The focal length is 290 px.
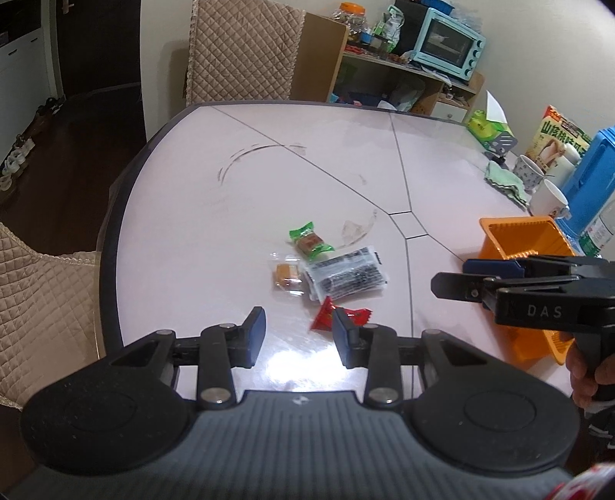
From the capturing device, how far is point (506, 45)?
0.91 meters

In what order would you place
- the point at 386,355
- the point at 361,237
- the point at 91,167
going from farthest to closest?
1. the point at 91,167
2. the point at 361,237
3. the point at 386,355

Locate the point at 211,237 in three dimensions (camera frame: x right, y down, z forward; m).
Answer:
(-0.096, -0.006, 0.300)

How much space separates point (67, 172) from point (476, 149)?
6.724ft

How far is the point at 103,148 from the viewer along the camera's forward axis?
1.49m

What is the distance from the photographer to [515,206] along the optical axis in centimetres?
51.2

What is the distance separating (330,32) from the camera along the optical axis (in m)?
0.89

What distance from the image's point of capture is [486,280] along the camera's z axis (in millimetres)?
154

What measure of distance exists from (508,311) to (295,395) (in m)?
0.14

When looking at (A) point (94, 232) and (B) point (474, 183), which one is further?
(A) point (94, 232)

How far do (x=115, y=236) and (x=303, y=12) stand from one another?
42.66 inches

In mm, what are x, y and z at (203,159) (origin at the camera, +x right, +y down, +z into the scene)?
(-139, -120, 384)

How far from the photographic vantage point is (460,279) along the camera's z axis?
0.17m

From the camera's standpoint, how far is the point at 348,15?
940 mm

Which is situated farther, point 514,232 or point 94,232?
point 94,232

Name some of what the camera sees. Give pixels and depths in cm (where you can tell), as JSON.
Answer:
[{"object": "blue container", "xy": [592, 173]}, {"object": "green cloth", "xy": [504, 179], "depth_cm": 53.2}, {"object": "basket", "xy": [515, 239], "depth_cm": 36.3}, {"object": "green tissue box", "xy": [486, 129], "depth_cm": 68.1}, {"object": "blue oven", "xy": [448, 48], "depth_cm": 105.2}, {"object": "red packet", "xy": [327, 317]}]

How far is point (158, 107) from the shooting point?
3.843 feet

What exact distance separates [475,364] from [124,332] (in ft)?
0.85
